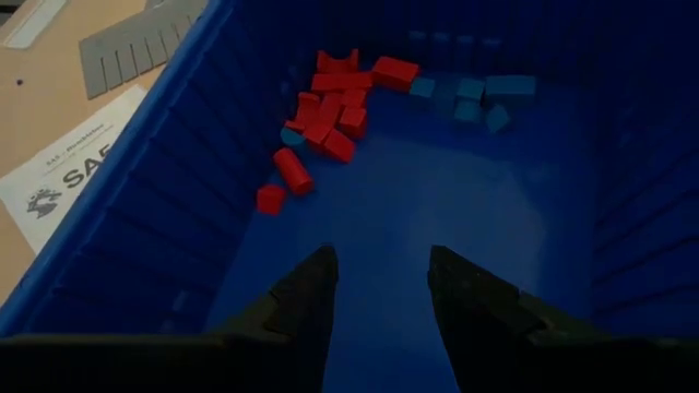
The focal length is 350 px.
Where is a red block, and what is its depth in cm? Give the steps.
Position in the image: (394, 72)
Endpoints: (372, 67), (413, 79)
Apparent span = sqrt((413 - 372)**2 + (79 - 67)**2) = 43 px
Real span ~ 6.0 cm
Depth = focal length * real span / apparent span = 350 * 6.0 / 43 = 48.8 cm
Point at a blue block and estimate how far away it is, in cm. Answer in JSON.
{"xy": [498, 116], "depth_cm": 44.6}
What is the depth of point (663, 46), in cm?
31.5
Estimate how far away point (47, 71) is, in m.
0.709
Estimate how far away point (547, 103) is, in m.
0.450
